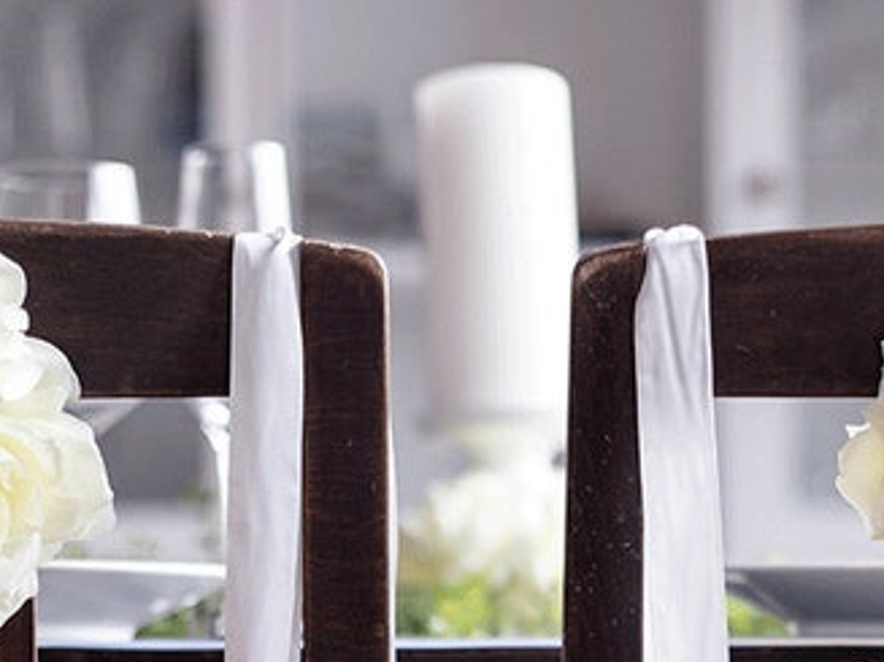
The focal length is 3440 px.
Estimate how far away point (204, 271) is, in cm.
124.2
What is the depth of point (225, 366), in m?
1.246
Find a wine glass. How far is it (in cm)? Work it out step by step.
Position in the image: (231, 212)
Edges: (220, 530), (236, 147)
Size in the image = √((236 - 220)² + (530 - 147)²) = 383 px
Actual size ≈ 21.0 cm
Depth = focal length · actual size / size in the image = 3440 · 21.0 / 383 = 188.6 cm
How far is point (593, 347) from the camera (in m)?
1.253
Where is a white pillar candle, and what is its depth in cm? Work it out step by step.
Position in the image: (496, 244)
Edges: (496, 63), (496, 428)
Size in the image = 428 - 63 = 365 px
Actual size ≈ 22.4 cm
Depth = focal length · actual size / size in the image = 3440 · 22.4 / 365 = 211.1 cm
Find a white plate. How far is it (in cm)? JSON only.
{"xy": [831, 595], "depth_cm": 161.3}
